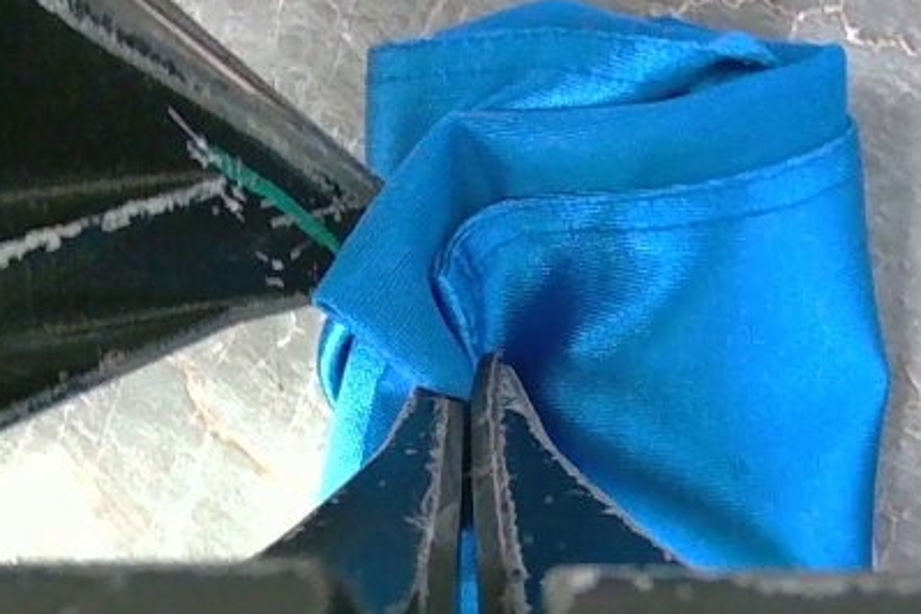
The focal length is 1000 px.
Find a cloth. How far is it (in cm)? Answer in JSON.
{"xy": [612, 229], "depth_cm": 13.4}
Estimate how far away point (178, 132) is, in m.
0.120
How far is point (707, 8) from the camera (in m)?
0.161
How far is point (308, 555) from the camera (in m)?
0.082
